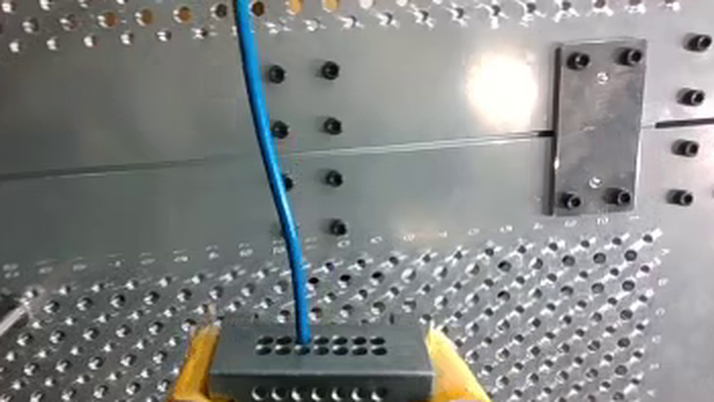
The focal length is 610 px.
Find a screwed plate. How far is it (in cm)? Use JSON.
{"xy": [598, 127], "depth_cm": 35.9}
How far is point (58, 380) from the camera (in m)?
0.391
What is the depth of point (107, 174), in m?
0.355
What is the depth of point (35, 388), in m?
0.391
